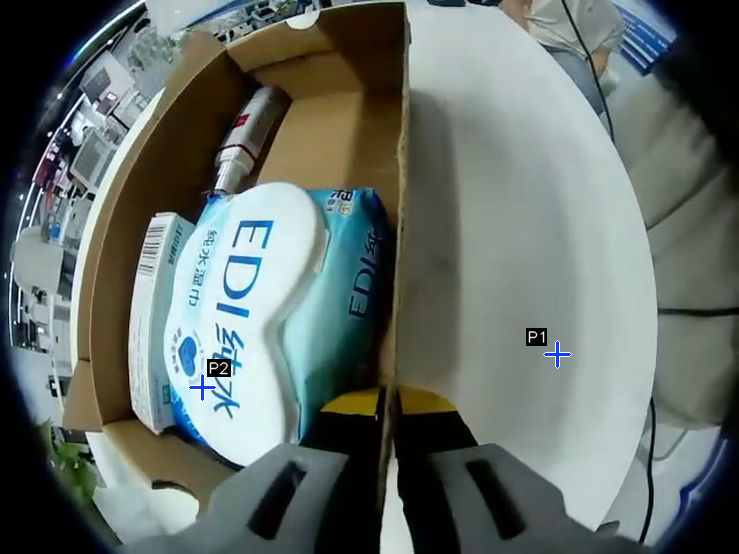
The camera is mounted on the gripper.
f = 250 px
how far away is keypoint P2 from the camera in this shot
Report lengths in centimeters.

About 6.8 cm

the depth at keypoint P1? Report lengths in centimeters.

About 11.2 cm

